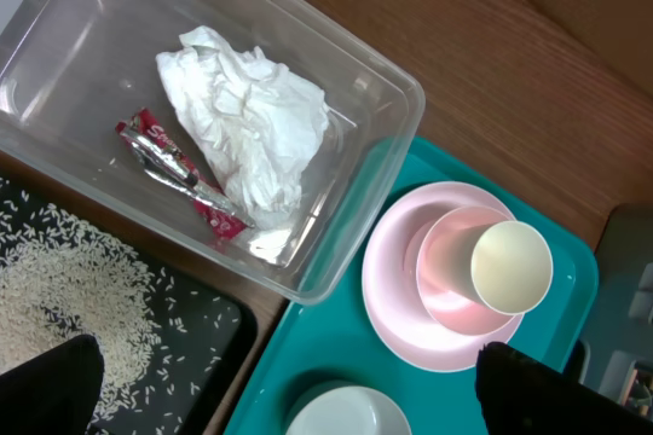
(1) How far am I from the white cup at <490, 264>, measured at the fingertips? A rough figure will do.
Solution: 28 centimeters
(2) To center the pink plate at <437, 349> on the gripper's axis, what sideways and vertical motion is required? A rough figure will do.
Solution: right 15 centimeters and down 22 centimeters
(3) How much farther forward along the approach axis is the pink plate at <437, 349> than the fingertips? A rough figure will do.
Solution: 23 centimeters
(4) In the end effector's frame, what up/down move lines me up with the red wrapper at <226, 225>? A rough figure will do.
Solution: down 8 centimeters
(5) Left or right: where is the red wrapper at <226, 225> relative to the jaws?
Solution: left
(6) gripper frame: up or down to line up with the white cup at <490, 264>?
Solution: down
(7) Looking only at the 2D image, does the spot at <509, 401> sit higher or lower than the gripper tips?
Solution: lower
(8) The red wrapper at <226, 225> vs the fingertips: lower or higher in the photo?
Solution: higher
